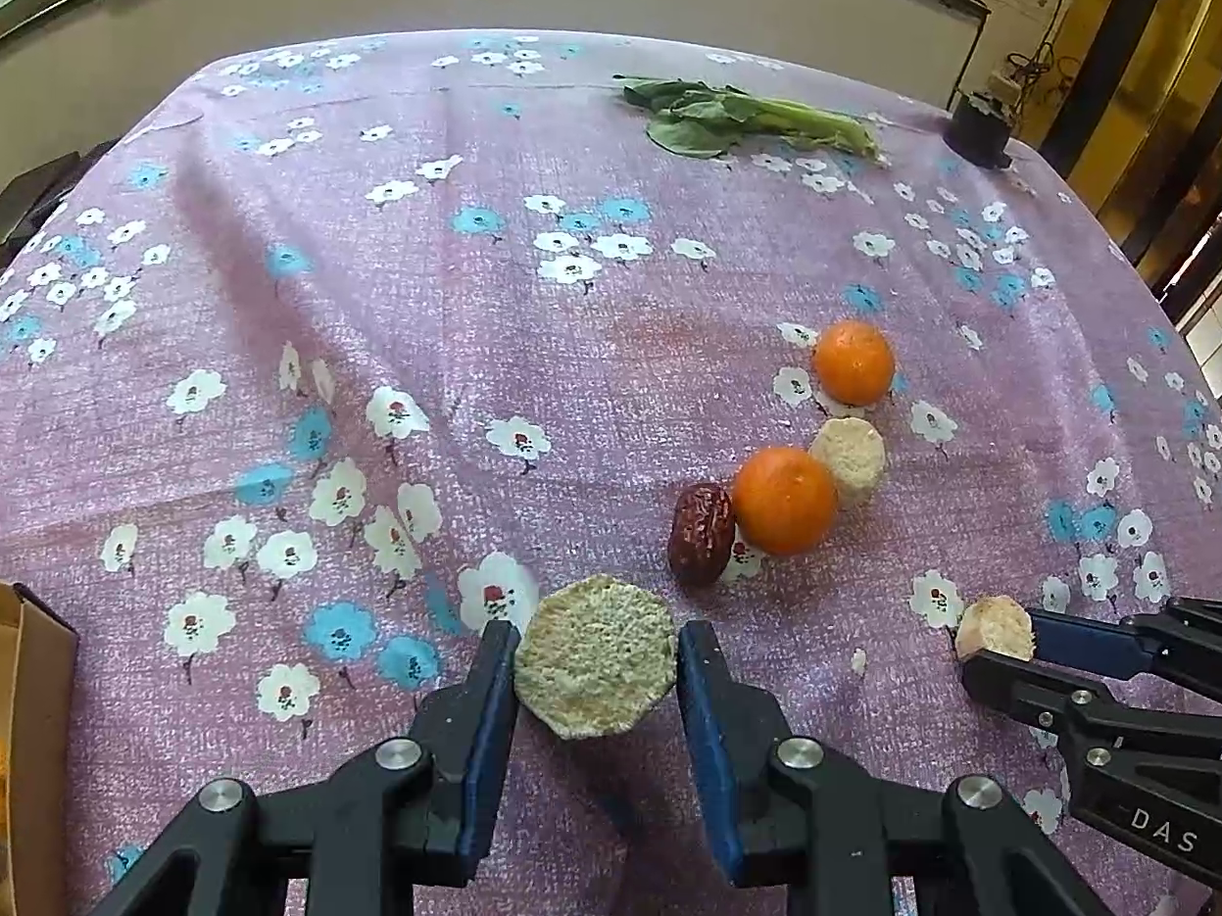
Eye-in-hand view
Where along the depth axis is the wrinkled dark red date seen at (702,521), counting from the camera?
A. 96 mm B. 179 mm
B. 179 mm
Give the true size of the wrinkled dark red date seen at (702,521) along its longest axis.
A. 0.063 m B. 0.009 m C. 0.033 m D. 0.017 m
C. 0.033 m
